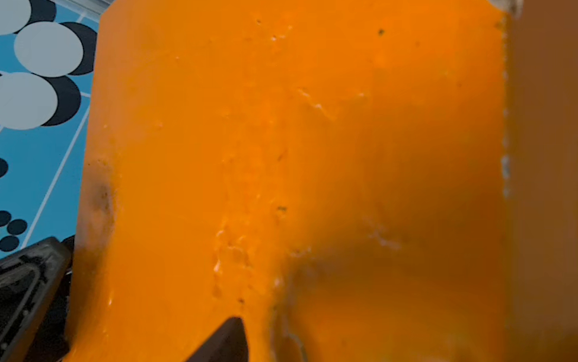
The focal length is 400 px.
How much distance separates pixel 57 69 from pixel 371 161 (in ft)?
2.442

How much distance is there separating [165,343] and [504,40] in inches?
5.73

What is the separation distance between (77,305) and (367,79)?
0.819ft

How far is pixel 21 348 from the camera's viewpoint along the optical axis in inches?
10.49

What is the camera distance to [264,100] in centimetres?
11.1

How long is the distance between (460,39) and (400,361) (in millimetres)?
51

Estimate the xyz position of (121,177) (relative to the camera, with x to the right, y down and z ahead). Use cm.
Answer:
(-7.5, -0.4, 21.9)

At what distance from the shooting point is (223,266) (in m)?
0.127

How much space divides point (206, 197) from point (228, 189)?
0.053 feet

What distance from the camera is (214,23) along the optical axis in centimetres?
14.1

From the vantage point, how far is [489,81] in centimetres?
5.4

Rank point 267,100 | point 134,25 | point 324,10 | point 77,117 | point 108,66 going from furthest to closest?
point 77,117, point 108,66, point 134,25, point 267,100, point 324,10

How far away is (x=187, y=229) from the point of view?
0.150 meters

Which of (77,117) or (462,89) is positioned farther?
(77,117)

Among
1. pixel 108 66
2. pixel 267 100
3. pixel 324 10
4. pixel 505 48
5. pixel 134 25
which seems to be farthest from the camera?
pixel 108 66

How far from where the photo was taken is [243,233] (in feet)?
0.386

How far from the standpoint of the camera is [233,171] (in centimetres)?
12.5

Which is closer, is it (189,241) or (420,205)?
(420,205)

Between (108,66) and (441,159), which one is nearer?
(441,159)

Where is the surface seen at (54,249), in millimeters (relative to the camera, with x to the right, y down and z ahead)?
(-121, 31, 267)

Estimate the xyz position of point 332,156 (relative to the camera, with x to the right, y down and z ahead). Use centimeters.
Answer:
(1.0, -0.5, 8.6)

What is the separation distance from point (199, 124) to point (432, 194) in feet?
0.340

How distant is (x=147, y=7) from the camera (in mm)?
208
